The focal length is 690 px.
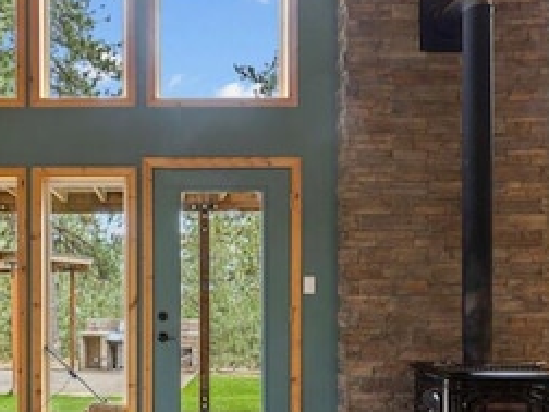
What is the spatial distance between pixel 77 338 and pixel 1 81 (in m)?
1.88

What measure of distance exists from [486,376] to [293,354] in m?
1.39

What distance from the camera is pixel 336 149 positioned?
497 cm

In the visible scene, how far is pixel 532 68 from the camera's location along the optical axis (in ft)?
16.5

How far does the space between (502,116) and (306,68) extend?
1.32 meters

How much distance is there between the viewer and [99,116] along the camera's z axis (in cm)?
478

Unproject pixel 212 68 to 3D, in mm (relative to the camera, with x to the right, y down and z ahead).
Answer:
(-462, -951, 5035)

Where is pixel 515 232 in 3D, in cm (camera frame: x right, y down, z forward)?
(154, 20, 487)

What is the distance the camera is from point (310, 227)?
487 cm

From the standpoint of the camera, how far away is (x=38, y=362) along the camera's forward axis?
4508 mm

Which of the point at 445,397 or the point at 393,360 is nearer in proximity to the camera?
the point at 445,397

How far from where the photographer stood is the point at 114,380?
461 cm

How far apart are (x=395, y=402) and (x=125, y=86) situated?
2816mm

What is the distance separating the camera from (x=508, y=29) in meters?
5.04

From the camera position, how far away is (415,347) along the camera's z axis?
15.3ft

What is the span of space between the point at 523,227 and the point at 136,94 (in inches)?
108

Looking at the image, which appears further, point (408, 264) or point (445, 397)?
point (408, 264)

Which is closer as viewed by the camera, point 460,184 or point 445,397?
point 445,397

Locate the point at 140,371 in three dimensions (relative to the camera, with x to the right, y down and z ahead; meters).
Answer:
(-0.92, 1.13, 4.58)

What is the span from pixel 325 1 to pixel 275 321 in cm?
223

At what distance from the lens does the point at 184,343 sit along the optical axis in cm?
467
